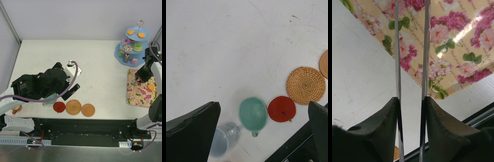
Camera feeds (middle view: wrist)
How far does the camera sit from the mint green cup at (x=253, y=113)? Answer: approx. 47.5 cm
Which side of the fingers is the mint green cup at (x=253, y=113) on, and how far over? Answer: left by 3.3 cm
